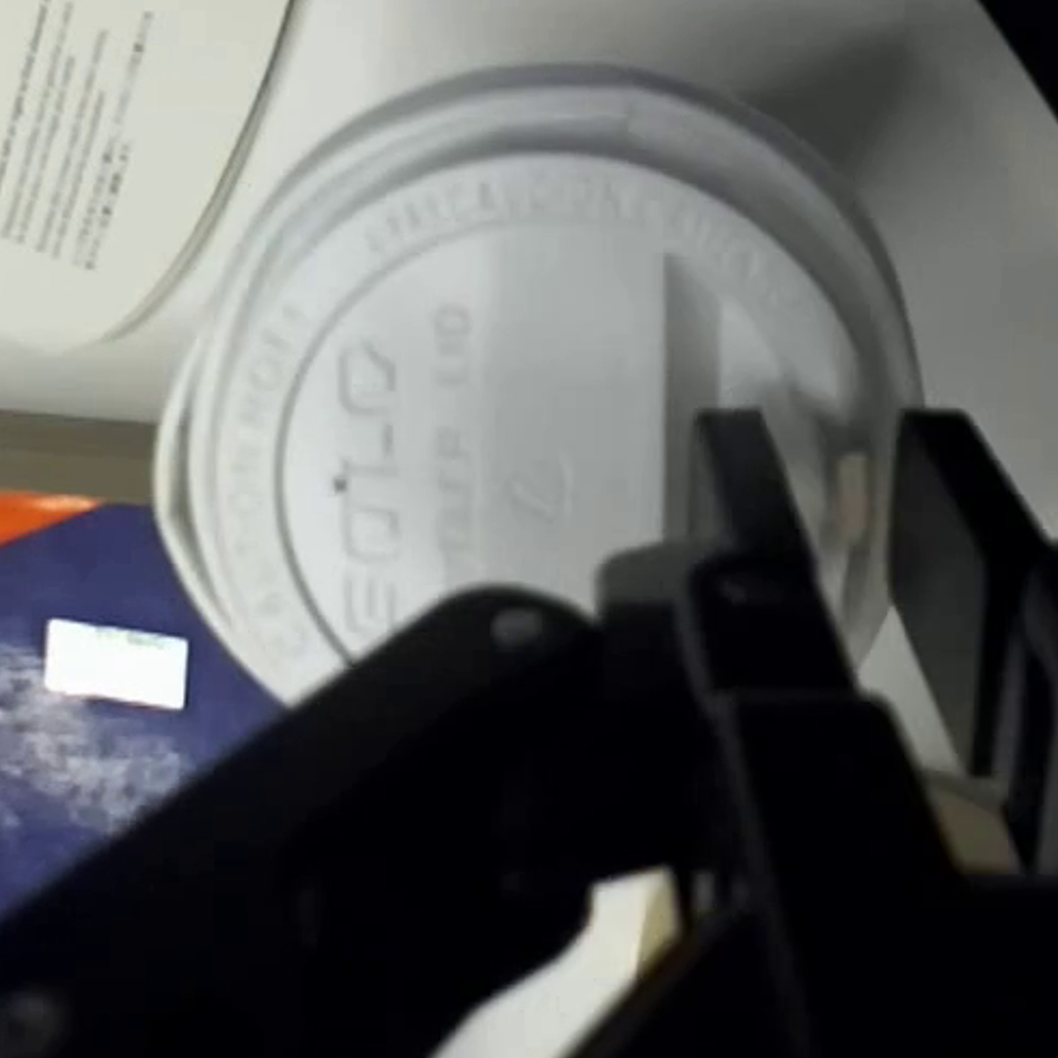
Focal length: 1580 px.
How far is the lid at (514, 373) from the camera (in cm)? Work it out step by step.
Actual size ≈ 8.6 cm
Edges: (172, 405), (907, 338)
Size in the image = √((907 − 172)² + (405 − 338)²) = 738 px
Depth = focal length × actual size / size in the image = 1580 × 8.6 / 738 = 18.4 cm
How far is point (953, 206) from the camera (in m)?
0.30
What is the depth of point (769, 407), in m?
0.18
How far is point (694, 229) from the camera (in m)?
0.17
